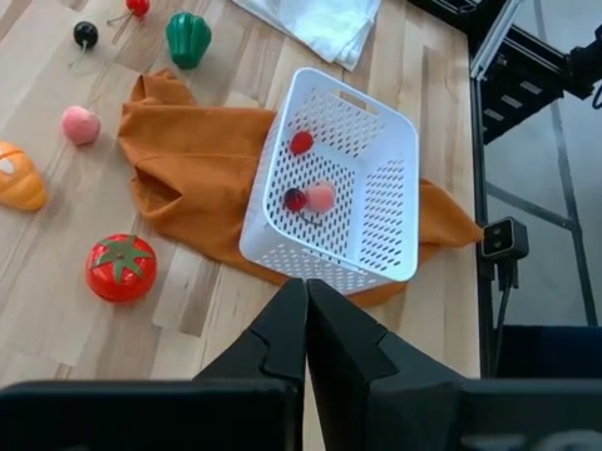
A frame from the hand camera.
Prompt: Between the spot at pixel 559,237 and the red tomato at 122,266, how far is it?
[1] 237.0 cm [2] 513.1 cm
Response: 1

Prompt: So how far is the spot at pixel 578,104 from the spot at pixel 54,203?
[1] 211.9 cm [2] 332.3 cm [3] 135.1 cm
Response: 2

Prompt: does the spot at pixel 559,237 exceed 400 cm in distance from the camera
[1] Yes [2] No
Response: 2

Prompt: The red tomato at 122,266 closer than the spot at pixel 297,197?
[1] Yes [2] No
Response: 1

